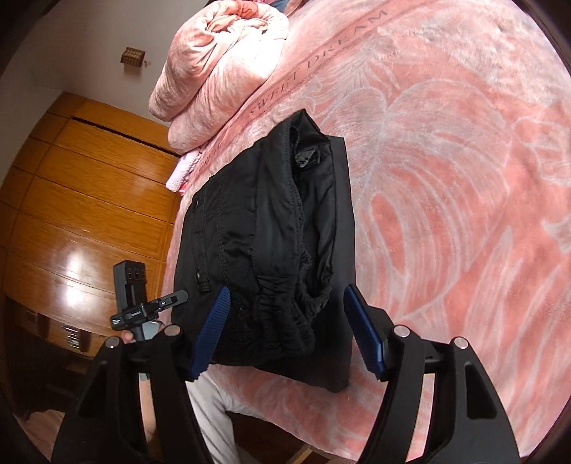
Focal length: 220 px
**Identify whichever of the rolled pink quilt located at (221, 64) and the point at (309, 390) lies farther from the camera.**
the rolled pink quilt located at (221, 64)

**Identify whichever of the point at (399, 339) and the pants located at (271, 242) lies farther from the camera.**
the pants located at (271, 242)

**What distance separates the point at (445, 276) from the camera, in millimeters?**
105 millimeters

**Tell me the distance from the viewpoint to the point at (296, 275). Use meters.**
0.128 meters

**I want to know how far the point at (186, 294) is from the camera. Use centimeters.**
28.2 centimeters

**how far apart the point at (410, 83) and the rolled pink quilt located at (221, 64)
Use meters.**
0.623 meters

